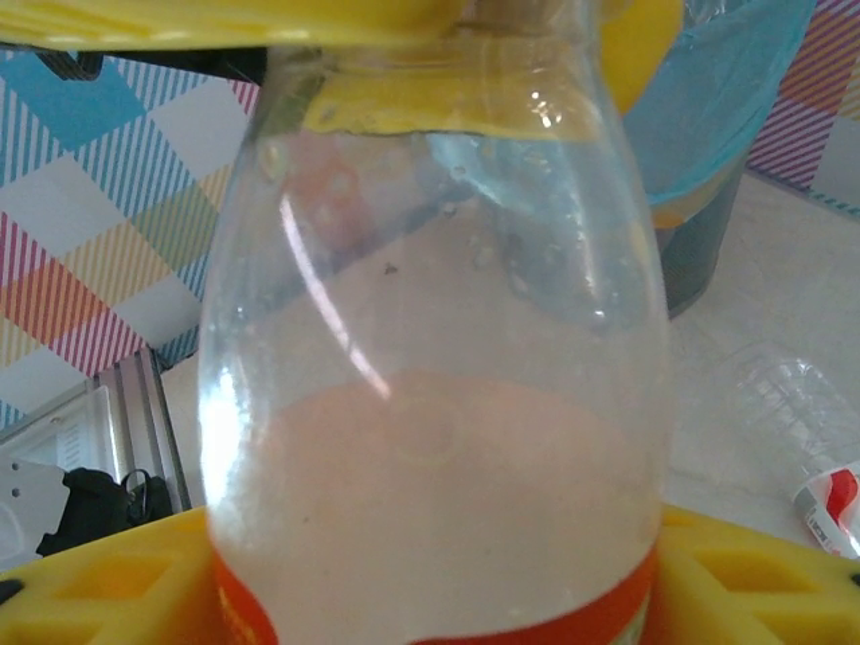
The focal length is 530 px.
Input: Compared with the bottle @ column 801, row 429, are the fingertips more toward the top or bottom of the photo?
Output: Bottom.
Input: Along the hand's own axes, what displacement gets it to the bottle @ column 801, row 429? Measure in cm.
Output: right: 29.5, then down: 18.4, then forward: 26.6
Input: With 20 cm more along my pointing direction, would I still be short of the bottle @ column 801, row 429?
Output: Yes.
